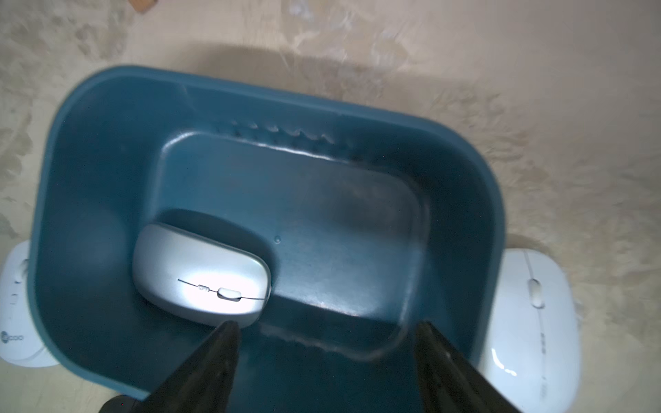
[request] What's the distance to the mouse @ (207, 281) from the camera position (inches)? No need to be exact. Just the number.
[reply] 7
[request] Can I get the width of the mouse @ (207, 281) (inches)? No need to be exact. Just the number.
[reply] 2
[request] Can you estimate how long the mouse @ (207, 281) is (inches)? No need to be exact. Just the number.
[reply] 4
